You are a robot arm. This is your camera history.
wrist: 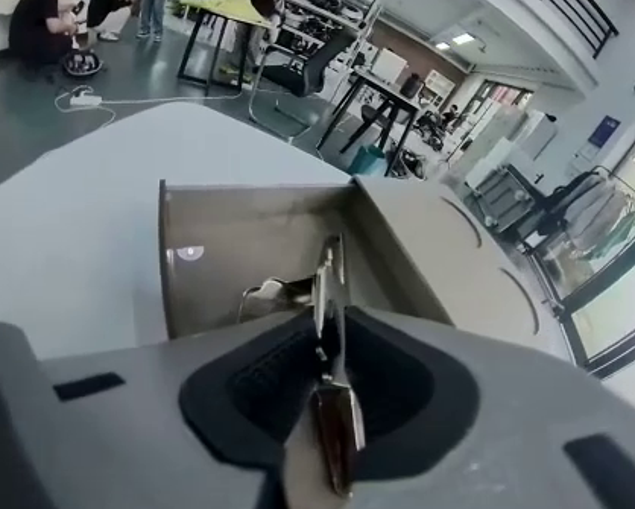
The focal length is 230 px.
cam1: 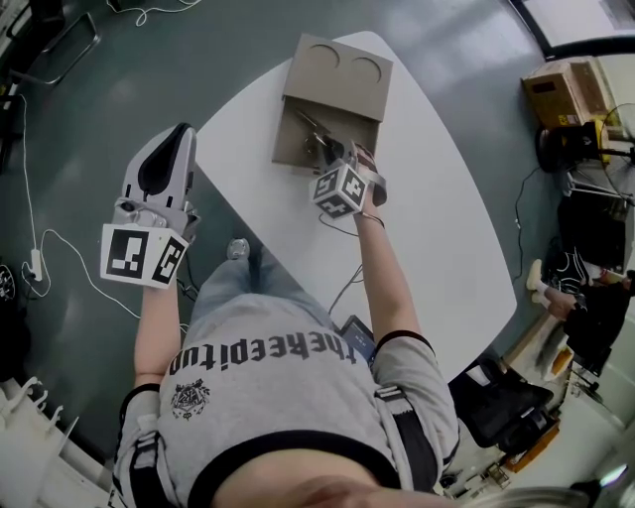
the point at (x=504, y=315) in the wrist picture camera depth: 18cm
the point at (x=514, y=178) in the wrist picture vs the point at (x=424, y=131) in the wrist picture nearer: the point at (x=514, y=178) in the wrist picture
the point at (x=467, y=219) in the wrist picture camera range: 25cm
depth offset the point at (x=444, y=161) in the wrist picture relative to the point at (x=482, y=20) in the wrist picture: 227cm
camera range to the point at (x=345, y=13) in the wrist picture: 189cm
